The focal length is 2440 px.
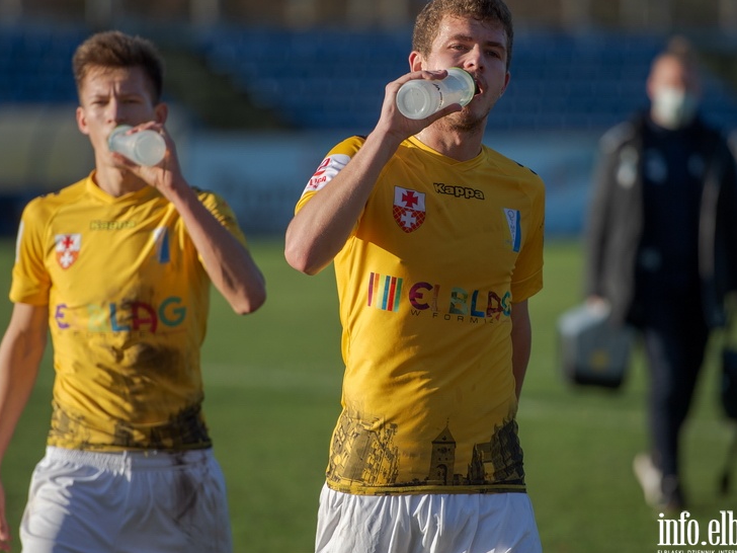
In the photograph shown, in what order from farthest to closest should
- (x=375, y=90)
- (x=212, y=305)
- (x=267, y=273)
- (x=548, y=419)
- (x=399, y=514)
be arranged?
1. (x=375, y=90)
2. (x=267, y=273)
3. (x=212, y=305)
4. (x=548, y=419)
5. (x=399, y=514)

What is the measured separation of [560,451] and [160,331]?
9.65 m

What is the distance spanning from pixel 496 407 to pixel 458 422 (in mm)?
195

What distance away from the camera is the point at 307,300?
119 ft

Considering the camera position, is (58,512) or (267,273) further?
(267,273)

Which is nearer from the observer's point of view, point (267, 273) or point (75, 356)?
point (75, 356)

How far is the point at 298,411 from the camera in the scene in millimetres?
20300

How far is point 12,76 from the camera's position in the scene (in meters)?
67.8

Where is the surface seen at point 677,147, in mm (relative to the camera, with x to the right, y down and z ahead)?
(1774, -741, 14009)

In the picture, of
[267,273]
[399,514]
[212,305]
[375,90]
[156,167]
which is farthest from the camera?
[375,90]

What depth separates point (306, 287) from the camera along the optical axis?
1590 inches

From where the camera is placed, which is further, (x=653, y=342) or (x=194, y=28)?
(x=194, y=28)

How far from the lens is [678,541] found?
41.0 feet

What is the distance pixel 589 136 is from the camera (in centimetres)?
5400

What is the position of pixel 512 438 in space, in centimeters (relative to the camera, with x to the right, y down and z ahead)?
(39, 44, 658)

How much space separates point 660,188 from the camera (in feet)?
45.7

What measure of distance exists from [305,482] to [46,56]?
5514 centimetres

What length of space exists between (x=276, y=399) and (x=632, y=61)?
53.3m

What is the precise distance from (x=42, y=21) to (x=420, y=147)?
72579mm

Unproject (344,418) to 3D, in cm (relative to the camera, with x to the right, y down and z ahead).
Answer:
(-6, 38, 649)

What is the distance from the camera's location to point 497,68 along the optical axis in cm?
631

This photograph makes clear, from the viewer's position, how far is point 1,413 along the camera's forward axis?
25.7ft

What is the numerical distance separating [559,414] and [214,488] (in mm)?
12464
